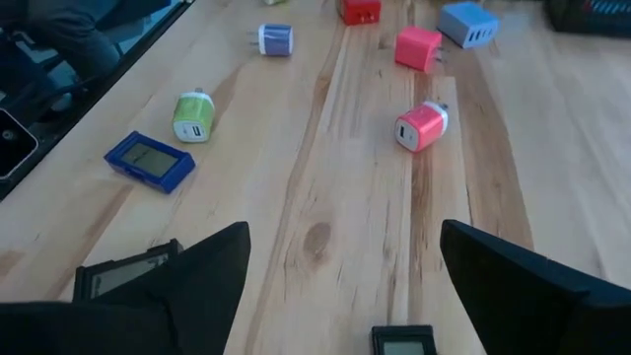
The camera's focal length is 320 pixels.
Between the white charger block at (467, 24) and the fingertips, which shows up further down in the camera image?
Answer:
The fingertips
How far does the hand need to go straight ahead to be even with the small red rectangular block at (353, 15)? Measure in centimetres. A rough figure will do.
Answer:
36 centimetres
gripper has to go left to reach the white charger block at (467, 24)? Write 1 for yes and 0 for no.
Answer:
0
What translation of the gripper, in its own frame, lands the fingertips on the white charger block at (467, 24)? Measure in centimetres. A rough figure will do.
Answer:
Right 16 centimetres, up 9 centimetres, forward 31 centimetres
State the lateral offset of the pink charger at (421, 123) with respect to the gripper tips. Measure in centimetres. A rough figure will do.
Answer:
Right 7 centimetres
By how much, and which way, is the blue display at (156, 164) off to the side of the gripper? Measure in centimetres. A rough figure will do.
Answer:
Left 15 centimetres
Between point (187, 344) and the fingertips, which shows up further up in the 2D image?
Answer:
The fingertips
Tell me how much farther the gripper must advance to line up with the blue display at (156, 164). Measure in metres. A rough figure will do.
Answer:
0.15 metres
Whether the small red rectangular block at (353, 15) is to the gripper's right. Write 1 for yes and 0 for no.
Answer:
1
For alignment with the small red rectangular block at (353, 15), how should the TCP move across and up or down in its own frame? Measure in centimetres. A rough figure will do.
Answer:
Right 3 centimetres, up 11 centimetres
